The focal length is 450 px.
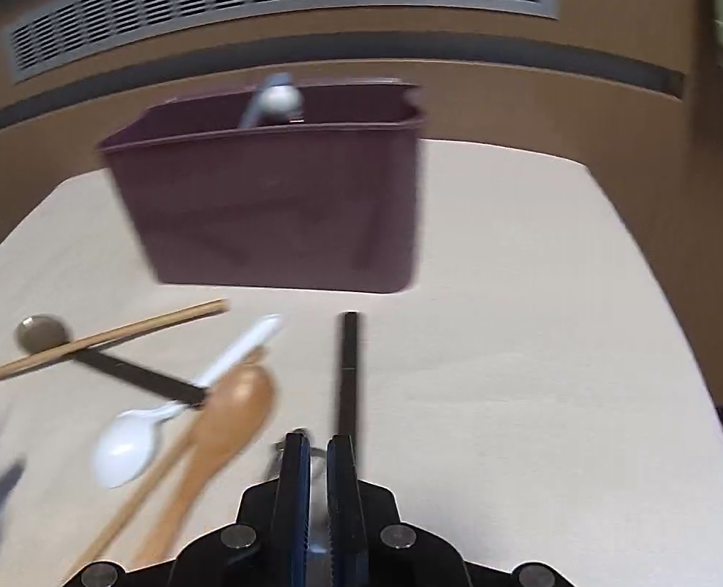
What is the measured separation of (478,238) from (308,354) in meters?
0.15

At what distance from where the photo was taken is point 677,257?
1.521ft

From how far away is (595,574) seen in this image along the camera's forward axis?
0.14 meters

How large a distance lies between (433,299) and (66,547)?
0.766ft

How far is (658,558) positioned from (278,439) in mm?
181

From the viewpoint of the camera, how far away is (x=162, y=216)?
24.6cm

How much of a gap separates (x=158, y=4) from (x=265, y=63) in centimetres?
12.9

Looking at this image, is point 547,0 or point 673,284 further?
point 673,284

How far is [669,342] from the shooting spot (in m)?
0.23

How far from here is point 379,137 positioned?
0.656 feet

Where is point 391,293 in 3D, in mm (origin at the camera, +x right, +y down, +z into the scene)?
(18, 0, 265)

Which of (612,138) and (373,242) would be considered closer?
(373,242)

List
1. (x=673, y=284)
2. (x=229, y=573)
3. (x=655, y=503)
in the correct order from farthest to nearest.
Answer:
(x=673, y=284)
(x=655, y=503)
(x=229, y=573)

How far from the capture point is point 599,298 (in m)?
0.26

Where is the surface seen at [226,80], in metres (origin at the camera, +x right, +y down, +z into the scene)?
(-0.129, -0.217, 0.402)

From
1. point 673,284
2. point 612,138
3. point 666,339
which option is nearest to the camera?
point 666,339

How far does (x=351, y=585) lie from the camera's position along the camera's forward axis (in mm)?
67

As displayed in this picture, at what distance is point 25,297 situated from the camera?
286 millimetres

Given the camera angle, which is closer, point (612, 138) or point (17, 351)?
point (17, 351)

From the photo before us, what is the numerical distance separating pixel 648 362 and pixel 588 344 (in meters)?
0.04

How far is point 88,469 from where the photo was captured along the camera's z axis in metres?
0.18

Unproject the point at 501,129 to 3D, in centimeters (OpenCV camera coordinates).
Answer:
(14.0, -16.3, 40.9)

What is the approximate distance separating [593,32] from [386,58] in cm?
20.3
